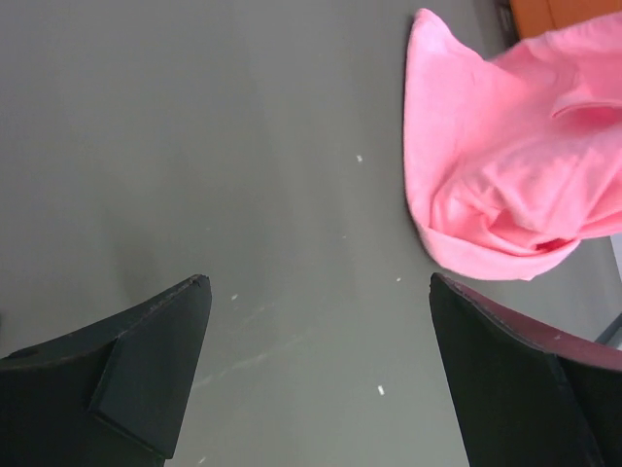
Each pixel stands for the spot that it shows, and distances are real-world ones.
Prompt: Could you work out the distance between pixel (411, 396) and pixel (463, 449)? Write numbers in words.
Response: nine centimetres

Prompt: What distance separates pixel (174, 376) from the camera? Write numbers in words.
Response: eleven centimetres

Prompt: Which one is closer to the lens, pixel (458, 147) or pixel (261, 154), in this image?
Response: pixel (261, 154)

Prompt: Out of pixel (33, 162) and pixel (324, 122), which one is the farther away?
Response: pixel (324, 122)

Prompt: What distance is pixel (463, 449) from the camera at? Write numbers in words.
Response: thirty-four centimetres

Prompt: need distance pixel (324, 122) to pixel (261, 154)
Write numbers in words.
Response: seven centimetres

